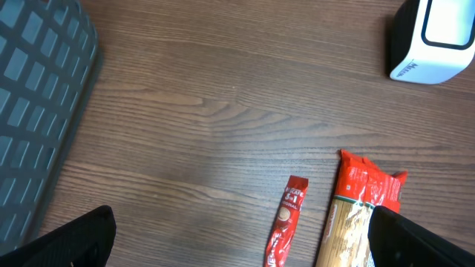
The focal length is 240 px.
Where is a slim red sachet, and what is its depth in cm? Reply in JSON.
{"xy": [277, 249], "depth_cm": 30.4}
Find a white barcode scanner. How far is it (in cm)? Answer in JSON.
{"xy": [433, 47], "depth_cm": 32.1}
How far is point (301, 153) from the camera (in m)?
0.345
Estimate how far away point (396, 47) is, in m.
0.365
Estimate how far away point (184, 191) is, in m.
0.324
